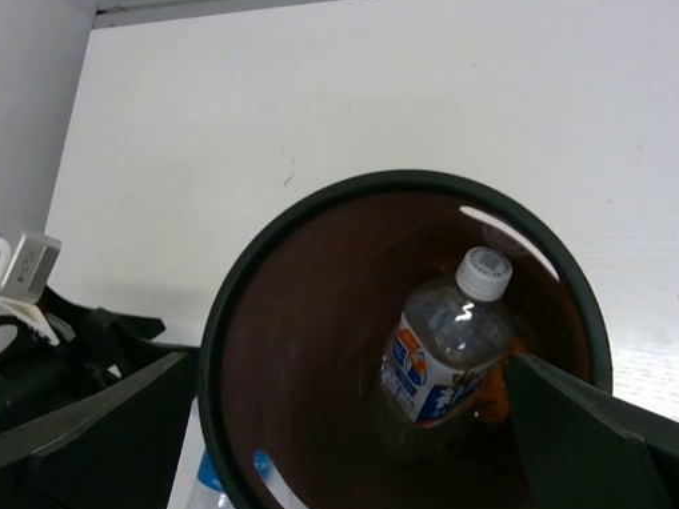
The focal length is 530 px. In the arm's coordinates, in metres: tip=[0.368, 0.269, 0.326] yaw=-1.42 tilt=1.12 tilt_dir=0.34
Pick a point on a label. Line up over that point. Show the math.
Label: pixel (430, 389)
Where the gripper would land: (467, 390)
Gap right in the picture ≈ -0.023 m
Gap up in the picture ≈ 0.001 m
Picture right, in the arm's axes = (cos(yaw), sin(yaw)) = (cos(-1.42), sin(-1.42)) = (0.150, -0.989)
Picture up, in the arm's axes = (-sin(yaw), cos(yaw)) = (0.989, 0.150)
Move = gap right × picture right + gap up × picture up = -0.023 × (0.150, -0.989) + 0.001 × (0.989, 0.150) = (-0.002, 0.023) m
Goal = tip + move = (0.368, 0.269) + (-0.002, 0.023) = (0.366, 0.292) m
Distance to move = √((-0.002)² + 0.023²) = 0.023 m
Lined up to begin with (within 0.02 m)? 0.023 ≥ 0.02, so no
